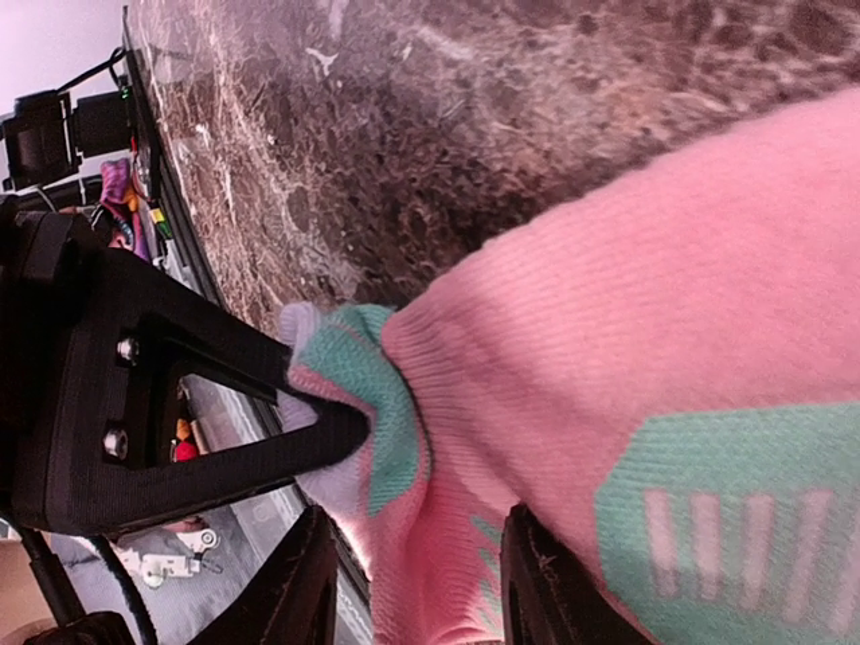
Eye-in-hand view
From the jaws, how far left or right is the sock at pixel 632,336, in mm? Right 30 mm
